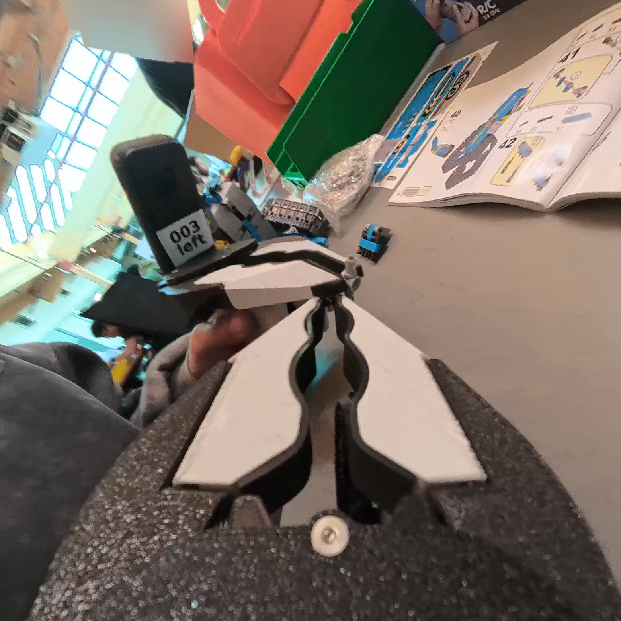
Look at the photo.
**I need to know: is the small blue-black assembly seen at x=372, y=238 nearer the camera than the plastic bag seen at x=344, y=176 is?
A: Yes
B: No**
A

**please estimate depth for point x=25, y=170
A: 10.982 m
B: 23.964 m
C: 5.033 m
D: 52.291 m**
C

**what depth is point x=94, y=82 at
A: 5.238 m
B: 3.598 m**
A

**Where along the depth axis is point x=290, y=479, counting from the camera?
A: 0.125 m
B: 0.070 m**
B

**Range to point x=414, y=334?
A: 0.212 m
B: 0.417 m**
A

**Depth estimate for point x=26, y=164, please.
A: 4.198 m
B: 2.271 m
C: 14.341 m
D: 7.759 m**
A

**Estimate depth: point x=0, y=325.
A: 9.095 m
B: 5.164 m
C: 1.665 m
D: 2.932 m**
B

